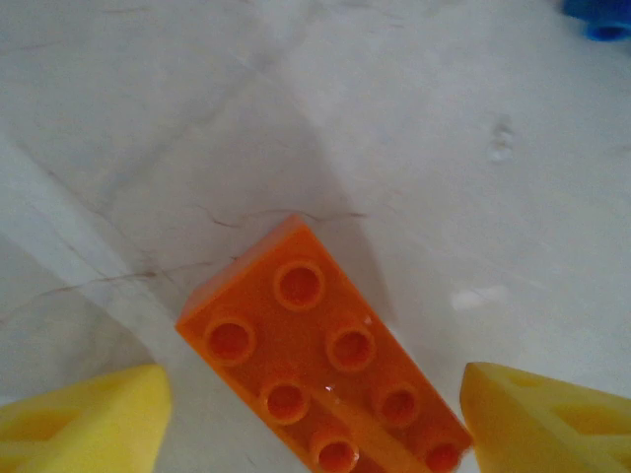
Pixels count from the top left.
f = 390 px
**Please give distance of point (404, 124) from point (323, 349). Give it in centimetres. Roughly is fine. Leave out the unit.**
5

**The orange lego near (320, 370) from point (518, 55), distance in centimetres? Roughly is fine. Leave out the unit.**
9

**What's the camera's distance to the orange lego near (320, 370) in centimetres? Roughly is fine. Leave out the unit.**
8

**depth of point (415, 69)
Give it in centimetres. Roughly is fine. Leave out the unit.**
9

